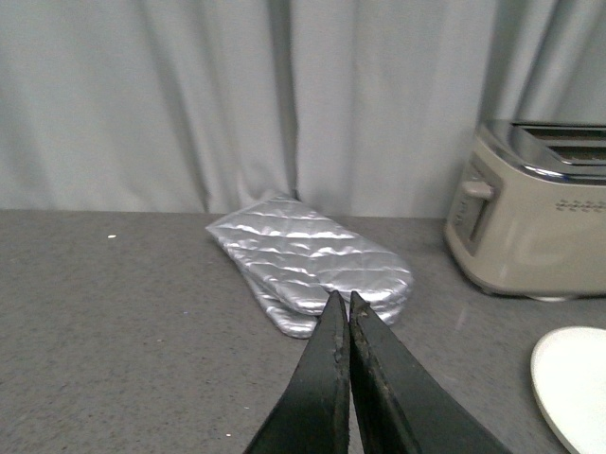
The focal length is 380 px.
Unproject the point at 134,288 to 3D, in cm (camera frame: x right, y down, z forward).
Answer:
(-21.4, 7.2, 48.0)

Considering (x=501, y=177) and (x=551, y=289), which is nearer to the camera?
(x=501, y=177)

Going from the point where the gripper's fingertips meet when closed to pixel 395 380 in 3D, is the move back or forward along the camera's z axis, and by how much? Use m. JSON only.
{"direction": "back", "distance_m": 0.035}

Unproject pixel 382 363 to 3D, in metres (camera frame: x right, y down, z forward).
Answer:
(0.015, 0.025, 0.071)

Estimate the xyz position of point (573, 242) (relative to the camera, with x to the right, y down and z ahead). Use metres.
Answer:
(0.307, 0.011, 0.425)

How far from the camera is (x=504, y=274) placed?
46.4 centimetres

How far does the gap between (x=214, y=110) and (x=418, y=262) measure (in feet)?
1.209

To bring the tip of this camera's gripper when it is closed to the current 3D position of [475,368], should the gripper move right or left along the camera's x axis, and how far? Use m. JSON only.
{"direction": "right", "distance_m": 0.175}

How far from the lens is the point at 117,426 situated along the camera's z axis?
0.336 m

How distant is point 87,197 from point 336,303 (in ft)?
2.090

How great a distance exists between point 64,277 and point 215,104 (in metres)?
0.311

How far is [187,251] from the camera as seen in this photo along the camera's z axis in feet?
1.800

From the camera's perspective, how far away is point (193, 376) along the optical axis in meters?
0.381

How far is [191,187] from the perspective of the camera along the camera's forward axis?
603mm

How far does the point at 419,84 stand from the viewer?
1.682 feet

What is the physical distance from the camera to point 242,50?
1.561ft

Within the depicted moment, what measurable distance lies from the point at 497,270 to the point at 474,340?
93 mm

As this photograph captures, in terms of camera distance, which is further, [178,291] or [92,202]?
[92,202]

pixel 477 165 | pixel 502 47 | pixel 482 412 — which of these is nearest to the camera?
pixel 482 412

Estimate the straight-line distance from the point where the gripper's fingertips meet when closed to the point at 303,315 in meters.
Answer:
0.336

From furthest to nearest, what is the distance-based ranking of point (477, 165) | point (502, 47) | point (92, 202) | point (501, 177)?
point (92, 202) > point (502, 47) > point (477, 165) > point (501, 177)

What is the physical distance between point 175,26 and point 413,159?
0.377 metres

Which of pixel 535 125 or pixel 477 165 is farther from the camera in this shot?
pixel 535 125

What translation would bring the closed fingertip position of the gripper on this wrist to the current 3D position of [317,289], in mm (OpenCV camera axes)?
(7, 47, 330)

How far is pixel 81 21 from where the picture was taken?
46.5 centimetres

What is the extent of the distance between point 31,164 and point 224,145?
0.300 m

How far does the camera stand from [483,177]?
448 mm
